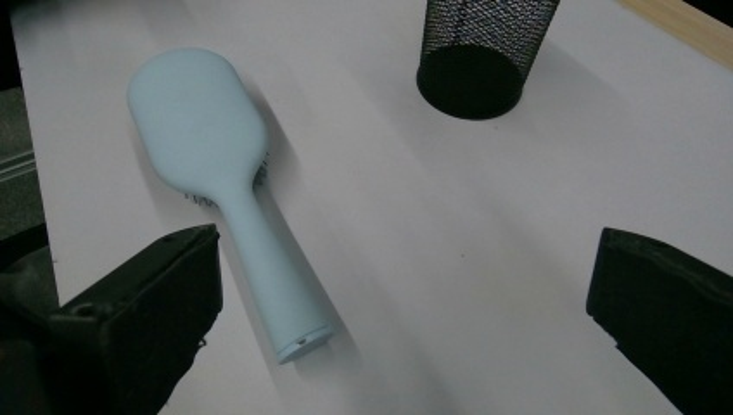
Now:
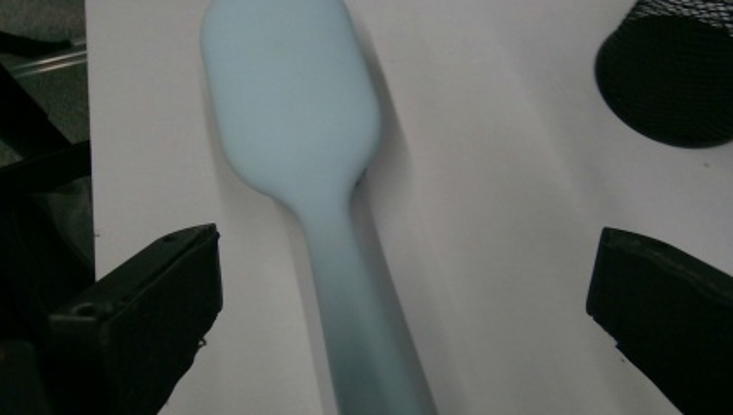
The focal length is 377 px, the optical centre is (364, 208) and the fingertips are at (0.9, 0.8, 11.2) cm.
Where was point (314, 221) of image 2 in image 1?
[229, 201]
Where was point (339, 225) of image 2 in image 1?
[247, 201]
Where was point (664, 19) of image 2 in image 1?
[446, 49]
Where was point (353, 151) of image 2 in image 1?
[250, 151]
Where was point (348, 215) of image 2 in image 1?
[253, 195]
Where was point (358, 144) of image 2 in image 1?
[252, 146]
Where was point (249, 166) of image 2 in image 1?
[175, 173]
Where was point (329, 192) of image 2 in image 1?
[237, 181]
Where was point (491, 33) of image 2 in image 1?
[344, 72]
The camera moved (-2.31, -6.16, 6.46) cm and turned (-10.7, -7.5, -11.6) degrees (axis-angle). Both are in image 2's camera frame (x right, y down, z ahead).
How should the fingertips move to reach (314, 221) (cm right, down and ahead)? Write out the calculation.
Same point in image 1: (229, 201)
Lens distortion: small
Without the rotation = (229, 201) rotated by (10.7, 7.5, 11.6) degrees = (291, 109)
Shift in y = 109 − 221 = -112 px
Pixels from centre = 109 − 208 = -99 px
Depth = (focal length × move down − pixels from centre × move ahead) / shift = (377 × (-6.16) − (-99) × 6.46) / (-112) = (-2322.32 − (-639.54)) / (-112) = -1682.78 / (-112) = 15.0 cm
Right of the camera = (x − centre x) × depth / focal length = (314 − 364) × 15.0 / 377 = -2.0 cm
Down from the camera = (y − centre y) × depth / focal length = (221 − 208) × 15.0 / 377 = 0.5 cm
Offset = (right, down, depth) − fingertips = (-2.0, 0.5, 15.0) − (0.9, 0.8, 11.2) = (-2.9, -0.3, 3.8) cm
Between the fingers? no
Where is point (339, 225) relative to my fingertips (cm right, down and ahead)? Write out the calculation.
Same point in image 1: (247, 201)
Lens distortion: small
Without the rotation = (247, 201) rotated by (10.7, 7.5, 11.6) degrees = (308, 113)
Shift in y = 113 − 225 = -112 px
Pixels from centre = 113 − 208 = -95 px
Depth = (focal length × move down − pixels from centre × move ahead) / shift = (377 × (-6.16) − (-95) × 6.46) / (-112) = (-2322.32 − (-613.7)) / (-112) = -1708.62 / (-112) = 15.3 cm
Right of the camera = (x − centre x) × depth / focal length = (339 − 364) × 15.3 / 377 = -1.0 cm
Down from the camera = (y − centre y) × depth / focal length = (225 − 208) × 15.3 / 377 = 0.7 cm
Offset = (right, down, depth) − fingertips = (-1.0, 0.7, 15.3) − (0.9, 0.8, 11.2) = (-1.9, -0.1, 4.1) cm
Between the fingers? no
